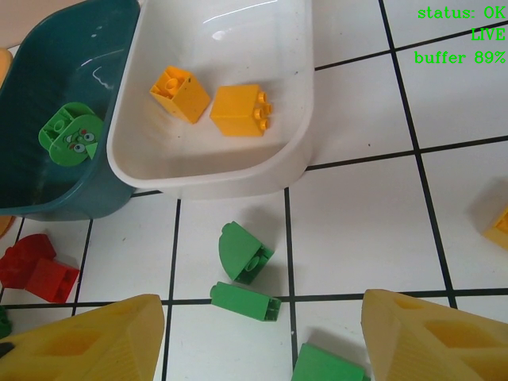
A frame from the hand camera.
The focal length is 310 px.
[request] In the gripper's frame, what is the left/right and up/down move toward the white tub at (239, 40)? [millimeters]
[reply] 18 mm left, 71 mm up
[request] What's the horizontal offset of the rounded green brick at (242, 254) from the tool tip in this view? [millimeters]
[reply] 10 mm left
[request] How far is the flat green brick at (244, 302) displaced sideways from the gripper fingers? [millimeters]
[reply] 8 mm left
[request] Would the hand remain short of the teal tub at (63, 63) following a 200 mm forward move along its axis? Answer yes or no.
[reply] yes
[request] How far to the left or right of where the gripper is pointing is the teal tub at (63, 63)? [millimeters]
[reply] 239 mm left
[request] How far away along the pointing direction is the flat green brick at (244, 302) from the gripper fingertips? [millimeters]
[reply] about 81 mm
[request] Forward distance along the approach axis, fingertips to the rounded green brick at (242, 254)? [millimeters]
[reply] about 104 mm
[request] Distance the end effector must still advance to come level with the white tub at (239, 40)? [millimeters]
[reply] about 300 mm
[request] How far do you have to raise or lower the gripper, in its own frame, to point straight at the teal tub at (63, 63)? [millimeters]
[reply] 45 mm up
